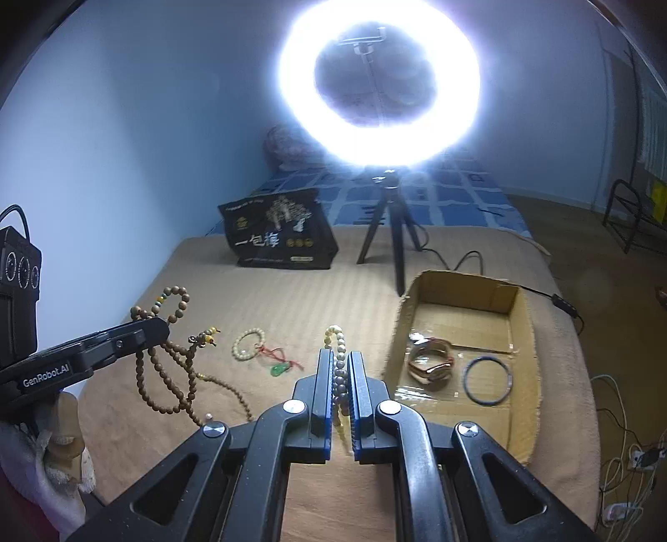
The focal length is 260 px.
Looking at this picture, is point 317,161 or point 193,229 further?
point 317,161

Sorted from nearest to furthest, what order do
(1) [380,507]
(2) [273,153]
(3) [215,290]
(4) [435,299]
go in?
(1) [380,507]
(4) [435,299]
(3) [215,290]
(2) [273,153]

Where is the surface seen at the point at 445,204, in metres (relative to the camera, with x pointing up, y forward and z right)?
(0.249, 0.669, 0.318)

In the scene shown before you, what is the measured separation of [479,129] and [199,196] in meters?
1.560

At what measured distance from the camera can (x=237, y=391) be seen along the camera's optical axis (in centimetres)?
33.4

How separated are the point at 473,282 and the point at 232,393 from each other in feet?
1.278

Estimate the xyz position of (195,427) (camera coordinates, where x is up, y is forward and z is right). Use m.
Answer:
(-0.201, 0.294, -0.204)

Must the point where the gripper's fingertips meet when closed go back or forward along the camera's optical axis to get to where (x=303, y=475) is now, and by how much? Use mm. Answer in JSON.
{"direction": "forward", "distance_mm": 109}

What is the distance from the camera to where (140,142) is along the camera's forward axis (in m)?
0.482

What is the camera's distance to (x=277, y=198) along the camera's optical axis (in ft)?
1.494

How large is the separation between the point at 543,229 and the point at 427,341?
132.9 centimetres

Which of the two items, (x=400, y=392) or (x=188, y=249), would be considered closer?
(x=400, y=392)

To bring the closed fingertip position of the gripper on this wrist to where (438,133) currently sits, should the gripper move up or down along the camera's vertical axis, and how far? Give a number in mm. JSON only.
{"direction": "up", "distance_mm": 242}

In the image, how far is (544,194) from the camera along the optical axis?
4.137 ft

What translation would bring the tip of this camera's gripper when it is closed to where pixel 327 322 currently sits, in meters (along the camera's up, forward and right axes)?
(-0.016, 0.280, -0.014)

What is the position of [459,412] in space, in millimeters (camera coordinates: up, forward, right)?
(-146, 255, 147)

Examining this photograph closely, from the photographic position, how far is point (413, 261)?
0.486m

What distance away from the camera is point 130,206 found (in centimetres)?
50.8

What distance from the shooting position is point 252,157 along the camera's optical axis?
1.010 meters

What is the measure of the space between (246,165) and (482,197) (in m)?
0.938

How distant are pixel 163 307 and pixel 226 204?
0.287m

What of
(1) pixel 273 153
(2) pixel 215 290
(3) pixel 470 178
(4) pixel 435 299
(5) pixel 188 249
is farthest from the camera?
(1) pixel 273 153

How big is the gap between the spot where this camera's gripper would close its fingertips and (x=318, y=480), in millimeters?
207

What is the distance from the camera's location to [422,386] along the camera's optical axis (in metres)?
0.293

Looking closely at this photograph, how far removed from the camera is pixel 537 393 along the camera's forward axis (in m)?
0.194

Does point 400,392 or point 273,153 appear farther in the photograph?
point 273,153

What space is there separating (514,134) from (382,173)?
150.2cm
